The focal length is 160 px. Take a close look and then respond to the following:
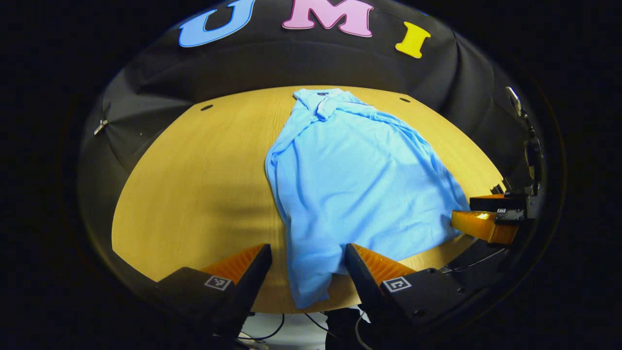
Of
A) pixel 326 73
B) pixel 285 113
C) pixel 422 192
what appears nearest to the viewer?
pixel 422 192

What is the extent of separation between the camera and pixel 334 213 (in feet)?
0.591

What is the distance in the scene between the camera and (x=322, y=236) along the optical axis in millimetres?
153

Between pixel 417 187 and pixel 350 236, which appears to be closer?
pixel 350 236

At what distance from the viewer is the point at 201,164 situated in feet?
0.791

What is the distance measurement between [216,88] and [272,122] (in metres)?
0.453

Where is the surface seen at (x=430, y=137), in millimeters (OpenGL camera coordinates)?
(330, 127, -316)

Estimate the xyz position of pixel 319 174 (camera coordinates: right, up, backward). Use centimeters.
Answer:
(1.3, 0.6, -22.2)

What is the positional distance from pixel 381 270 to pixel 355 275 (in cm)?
2.5

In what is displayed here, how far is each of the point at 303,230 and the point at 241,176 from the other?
13.4 cm

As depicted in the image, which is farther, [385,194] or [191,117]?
[191,117]

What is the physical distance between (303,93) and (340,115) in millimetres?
221

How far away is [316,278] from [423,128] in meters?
0.489

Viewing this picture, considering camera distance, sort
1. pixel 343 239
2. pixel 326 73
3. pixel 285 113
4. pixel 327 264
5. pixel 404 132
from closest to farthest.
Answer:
pixel 327 264 → pixel 343 239 → pixel 404 132 → pixel 285 113 → pixel 326 73

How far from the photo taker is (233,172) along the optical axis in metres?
0.227

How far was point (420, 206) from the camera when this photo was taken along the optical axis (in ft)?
0.587

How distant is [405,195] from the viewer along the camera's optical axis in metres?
0.193

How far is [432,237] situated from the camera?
14.5cm

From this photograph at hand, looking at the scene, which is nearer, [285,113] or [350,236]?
[350,236]

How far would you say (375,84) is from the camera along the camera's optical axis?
0.560m

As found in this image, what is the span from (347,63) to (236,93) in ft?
1.623

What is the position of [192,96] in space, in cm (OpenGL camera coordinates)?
(-53.0, 42.4, -45.4)

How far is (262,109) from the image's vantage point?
39.0 cm
